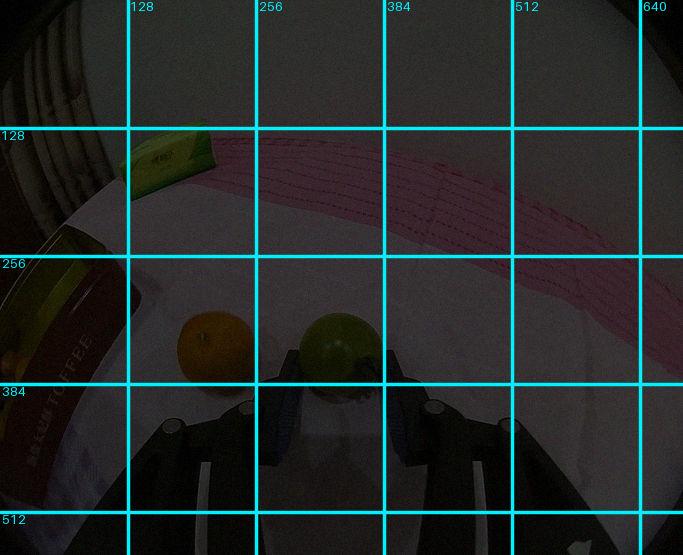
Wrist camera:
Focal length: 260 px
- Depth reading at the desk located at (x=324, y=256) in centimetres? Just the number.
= 17.8
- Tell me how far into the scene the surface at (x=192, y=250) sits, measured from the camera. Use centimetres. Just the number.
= 18.6
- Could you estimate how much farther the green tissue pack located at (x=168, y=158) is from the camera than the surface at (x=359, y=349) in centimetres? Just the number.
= 15.1
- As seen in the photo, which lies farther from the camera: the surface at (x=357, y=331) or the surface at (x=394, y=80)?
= surface at (x=394, y=80)
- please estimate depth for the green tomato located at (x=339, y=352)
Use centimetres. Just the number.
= 10.0
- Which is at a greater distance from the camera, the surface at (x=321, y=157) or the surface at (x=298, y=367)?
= surface at (x=321, y=157)
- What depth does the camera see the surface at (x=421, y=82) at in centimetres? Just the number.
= 21.2
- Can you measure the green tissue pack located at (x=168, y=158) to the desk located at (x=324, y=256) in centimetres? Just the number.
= 26.6
